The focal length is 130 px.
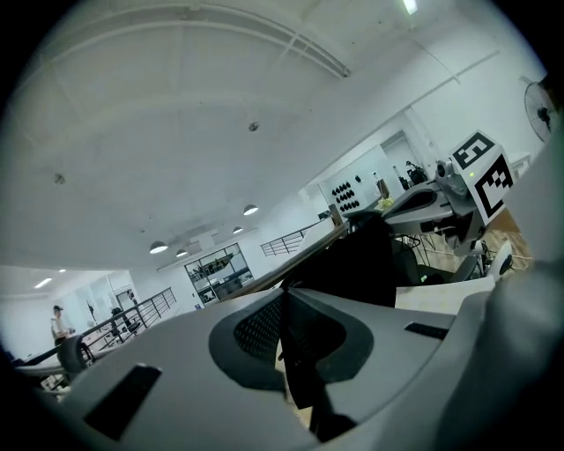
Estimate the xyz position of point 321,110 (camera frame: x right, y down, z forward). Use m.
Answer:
(0.850, -2.555, 2.394)

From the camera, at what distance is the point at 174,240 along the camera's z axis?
4876 mm

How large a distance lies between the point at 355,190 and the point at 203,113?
15.876ft

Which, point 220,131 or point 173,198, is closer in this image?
point 220,131

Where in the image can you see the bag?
[351,265]

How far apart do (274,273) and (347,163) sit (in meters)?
4.592

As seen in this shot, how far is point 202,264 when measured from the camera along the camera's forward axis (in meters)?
6.179

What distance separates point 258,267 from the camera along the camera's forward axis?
24.286ft

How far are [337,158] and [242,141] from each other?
2.218 metres

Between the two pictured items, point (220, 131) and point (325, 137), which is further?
point (325, 137)

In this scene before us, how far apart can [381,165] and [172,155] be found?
215.10 inches

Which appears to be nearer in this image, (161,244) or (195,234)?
(161,244)

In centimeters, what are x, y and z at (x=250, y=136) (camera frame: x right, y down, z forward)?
(-76.1, -205.9, 273.4)

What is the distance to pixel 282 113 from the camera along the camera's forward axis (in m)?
2.451

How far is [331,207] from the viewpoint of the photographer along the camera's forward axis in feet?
11.020

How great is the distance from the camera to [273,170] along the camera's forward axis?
4335mm

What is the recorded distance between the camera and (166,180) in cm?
243.1

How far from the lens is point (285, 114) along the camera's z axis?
8.245 ft
